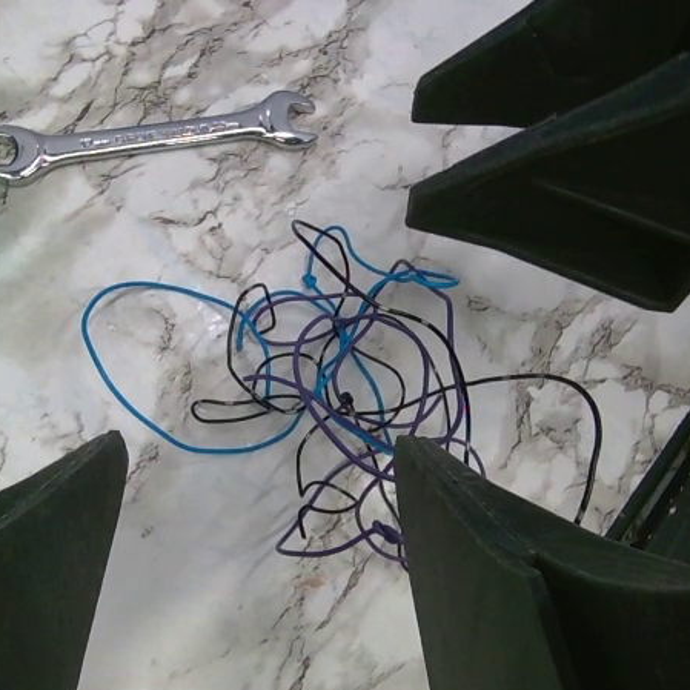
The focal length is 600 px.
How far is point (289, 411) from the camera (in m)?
0.25
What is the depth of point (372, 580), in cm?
24.7
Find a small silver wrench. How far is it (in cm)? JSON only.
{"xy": [42, 152], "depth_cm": 24.2}
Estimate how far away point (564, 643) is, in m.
0.07
